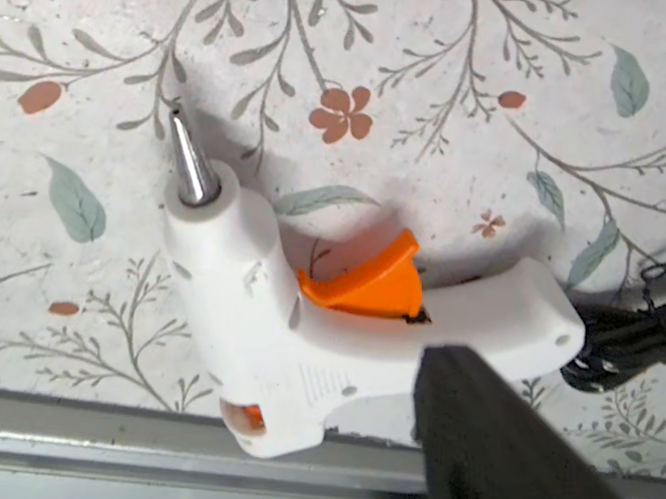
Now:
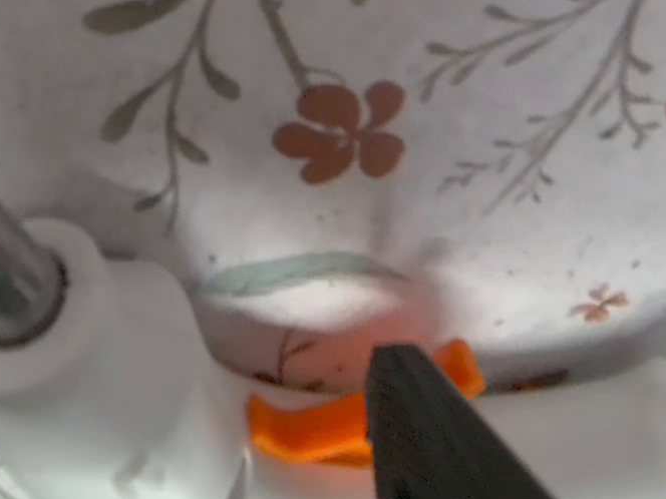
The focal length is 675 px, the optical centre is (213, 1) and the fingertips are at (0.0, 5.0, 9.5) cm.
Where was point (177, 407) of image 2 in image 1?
[270, 249]
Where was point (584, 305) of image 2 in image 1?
[480, 225]
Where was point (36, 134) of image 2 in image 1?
[201, 115]
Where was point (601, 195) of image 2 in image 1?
[475, 150]
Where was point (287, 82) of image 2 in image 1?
[316, 87]
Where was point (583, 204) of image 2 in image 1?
[467, 156]
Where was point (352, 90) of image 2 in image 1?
[346, 91]
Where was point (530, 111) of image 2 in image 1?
[430, 102]
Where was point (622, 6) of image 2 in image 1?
[464, 48]
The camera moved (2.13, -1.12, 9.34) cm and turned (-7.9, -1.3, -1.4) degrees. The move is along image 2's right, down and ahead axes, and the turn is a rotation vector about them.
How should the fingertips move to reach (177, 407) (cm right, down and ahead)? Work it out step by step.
In image 1: (270, 249)
Lens distortion: small
Without the rotation = (270, 249) rotated by (7.9, 1.3, 1.4) degrees = (278, 150)
Shift in y = 150 - 407 = -257 px
Pixels from centre = 150 - 1 = 149 px
Depth = (focal length * move down - pixels from centre * move ahead) / shift = (675 * (-1.12) - 149 * 9.34) / (-257) = (-756 - 1391.66) / (-257) = -2147.66 / (-257) = 8.4 cm
Right of the camera: about -0.4 cm
Down from the camera: about 4.7 cm
Offset = (right, down, depth) - fingertips = (-0.4, 4.7, 8.4) - (0.0, 5.0, 9.5) = (-0.4, -0.3, -1.1) cm
Is that point where the fingertips would close? yes
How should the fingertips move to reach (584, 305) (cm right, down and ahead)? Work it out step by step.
In image 1: (480, 225)
Lens distortion: small
Without the rotation = (480, 225) rotated by (7.9, 1.3, 1.4) degrees = (484, 133)
Shift in y = 133 - 305 = -172 px
Pixels from centre = 133 - 1 = 132 px
Depth = (focal length * move down - pixels from centre * move ahead) / shift = (675 * (-1.12) - 132 * 9.34) / (-172) = (-756 - 1232.88) / (-172) = -1988.88 / (-172) = 11.6 cm
Right of the camera: about 6.4 cm
Down from the camera: about 4.9 cm
Offset = (right, down, depth) - fingertips = (6.4, 4.9, 11.6) - (0.0, 5.0, 9.5) = (6.4, -0.1, 2.1) cm
Is that point where the fingertips would close? no
